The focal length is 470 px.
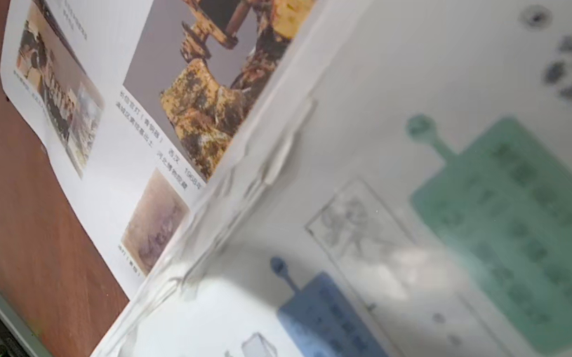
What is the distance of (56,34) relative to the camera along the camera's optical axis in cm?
19.9

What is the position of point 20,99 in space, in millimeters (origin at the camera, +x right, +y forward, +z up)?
(-155, 251, 43)

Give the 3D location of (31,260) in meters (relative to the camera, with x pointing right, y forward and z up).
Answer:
(-0.182, 0.315, -0.055)

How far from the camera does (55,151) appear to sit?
9.32 inches

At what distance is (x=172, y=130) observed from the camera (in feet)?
0.53

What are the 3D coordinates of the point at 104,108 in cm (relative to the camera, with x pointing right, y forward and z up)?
(-7.6, 18.6, 2.7)

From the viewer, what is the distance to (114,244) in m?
0.21

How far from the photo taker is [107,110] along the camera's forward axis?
18.4 centimetres

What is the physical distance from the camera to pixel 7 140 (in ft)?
0.94

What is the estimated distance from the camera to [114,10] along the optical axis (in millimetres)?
163

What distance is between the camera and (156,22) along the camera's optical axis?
14.9 centimetres

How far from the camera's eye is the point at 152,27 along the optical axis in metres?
0.15
